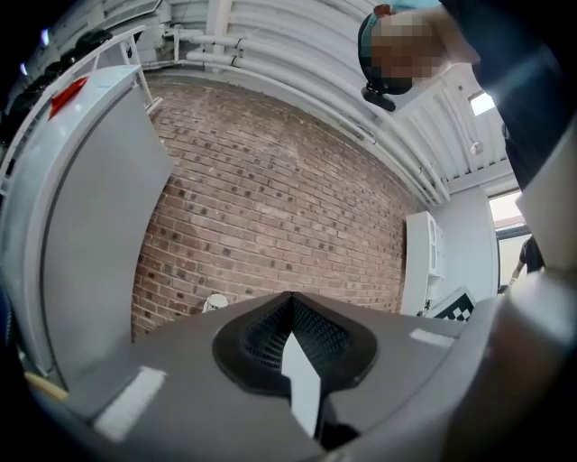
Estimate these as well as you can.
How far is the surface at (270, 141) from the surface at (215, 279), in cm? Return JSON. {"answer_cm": 91.9}
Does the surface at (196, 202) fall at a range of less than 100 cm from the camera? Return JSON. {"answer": true}
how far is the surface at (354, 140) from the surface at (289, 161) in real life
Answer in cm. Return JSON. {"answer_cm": 91.4}
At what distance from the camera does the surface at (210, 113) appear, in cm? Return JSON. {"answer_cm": 71.3}
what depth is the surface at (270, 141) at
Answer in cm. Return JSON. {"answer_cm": 84.5}
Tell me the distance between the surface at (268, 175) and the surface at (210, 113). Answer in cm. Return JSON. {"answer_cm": 65.9}
